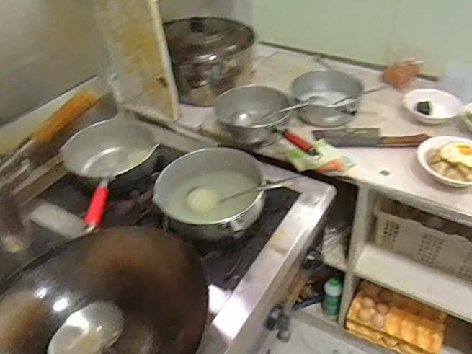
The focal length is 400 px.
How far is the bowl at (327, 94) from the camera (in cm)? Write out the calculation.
Edge pixels: (290, 89), (364, 89)
True span ≈ 19.7 cm
Span in the image = 364 - 290 = 74 px
Distance = focal length * true span / span in the image = 400 * 19.7 / 74 = 106.5 cm
